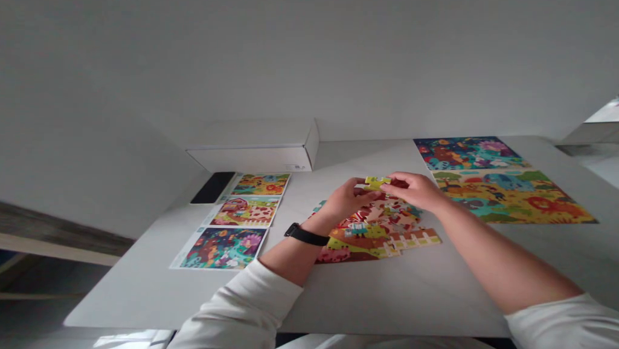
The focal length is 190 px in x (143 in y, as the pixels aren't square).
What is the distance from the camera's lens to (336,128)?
0.751 metres

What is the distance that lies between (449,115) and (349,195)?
677 millimetres

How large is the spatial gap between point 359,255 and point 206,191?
1.643 feet

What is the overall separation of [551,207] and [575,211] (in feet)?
0.193

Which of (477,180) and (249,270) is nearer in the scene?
(249,270)

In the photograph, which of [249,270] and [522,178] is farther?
[522,178]

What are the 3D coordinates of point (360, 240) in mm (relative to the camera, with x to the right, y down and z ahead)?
(114, 195, 397)

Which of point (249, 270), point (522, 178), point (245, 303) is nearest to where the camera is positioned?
point (245, 303)

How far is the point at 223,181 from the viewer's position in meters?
0.649

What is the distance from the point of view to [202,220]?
1.805 ft

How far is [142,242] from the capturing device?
53.7cm

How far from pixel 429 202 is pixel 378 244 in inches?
6.44

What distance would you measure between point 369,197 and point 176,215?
1.736ft

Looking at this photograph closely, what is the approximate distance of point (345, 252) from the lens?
384mm

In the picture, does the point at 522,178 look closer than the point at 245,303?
No

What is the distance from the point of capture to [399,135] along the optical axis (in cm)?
71.4

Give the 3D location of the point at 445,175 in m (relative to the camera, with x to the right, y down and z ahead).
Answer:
(0.415, 0.001, 0.517)

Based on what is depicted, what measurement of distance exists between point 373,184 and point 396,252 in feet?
0.643

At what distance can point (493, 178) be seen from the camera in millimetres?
470

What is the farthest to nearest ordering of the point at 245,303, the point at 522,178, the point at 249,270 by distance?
the point at 522,178 → the point at 249,270 → the point at 245,303

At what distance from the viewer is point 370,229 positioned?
1.363 ft

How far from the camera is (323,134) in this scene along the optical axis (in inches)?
30.22

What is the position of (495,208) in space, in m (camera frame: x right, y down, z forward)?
(0.468, 0.110, 0.396)
